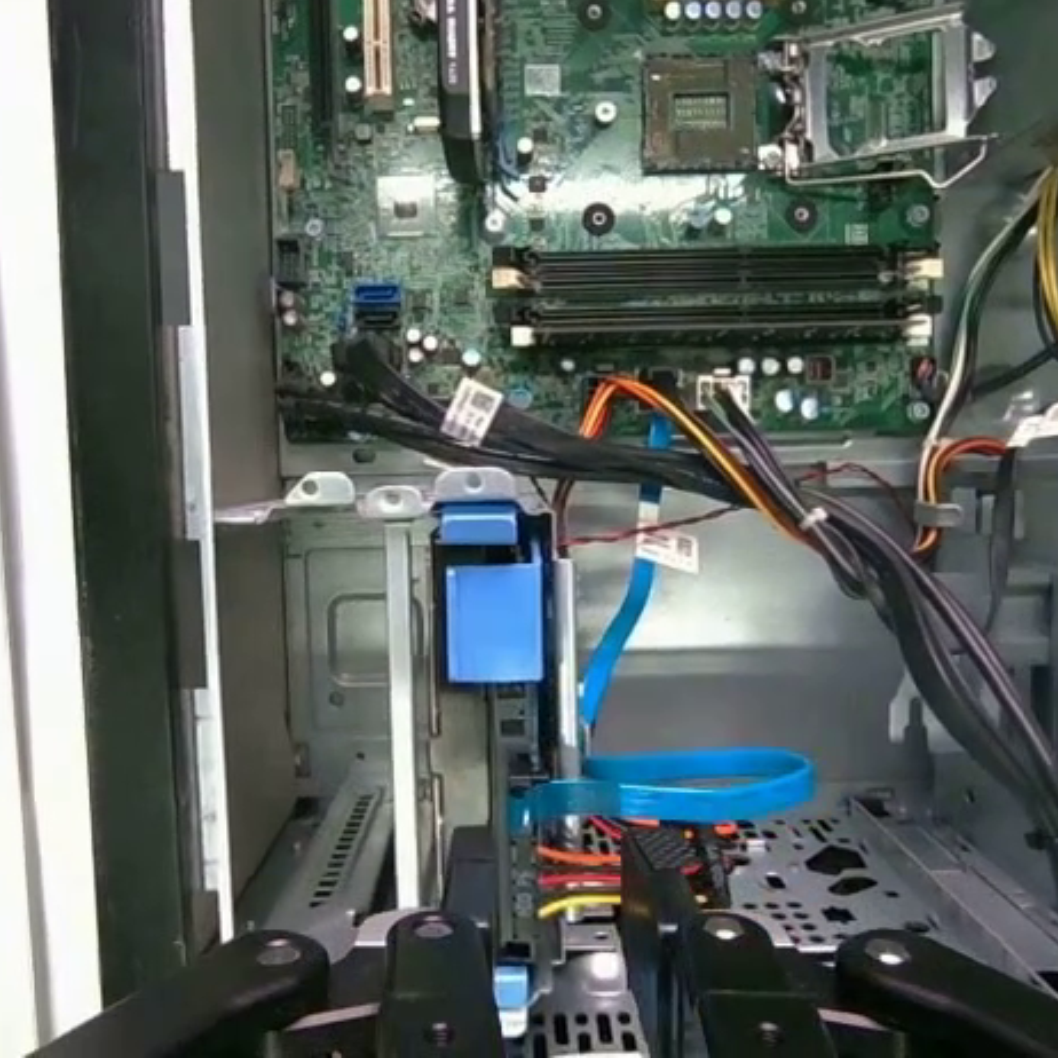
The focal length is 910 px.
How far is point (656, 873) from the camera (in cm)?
13.0
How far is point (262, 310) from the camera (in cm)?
31.7
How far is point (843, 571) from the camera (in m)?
0.284
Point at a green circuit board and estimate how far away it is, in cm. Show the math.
Position in the image: (598, 44)
Endpoints: (273, 196), (933, 196)
Apparent span = 933 - 273 = 660 px
Physical span ≈ 24.5 cm
Distance from the camera = focal length * physical span / apparent span = 910 * 24.5 / 660 = 33.8 cm
